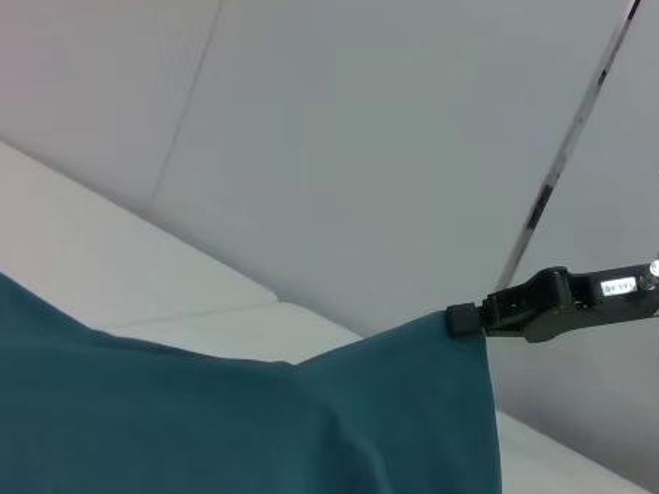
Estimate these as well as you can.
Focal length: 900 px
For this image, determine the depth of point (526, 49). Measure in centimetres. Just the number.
80.3
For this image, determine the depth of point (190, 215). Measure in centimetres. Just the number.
95.0
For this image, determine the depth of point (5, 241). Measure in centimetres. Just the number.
71.7
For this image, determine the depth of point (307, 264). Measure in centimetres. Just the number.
89.7
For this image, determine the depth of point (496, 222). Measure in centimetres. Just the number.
82.1
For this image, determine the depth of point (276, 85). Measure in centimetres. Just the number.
90.2
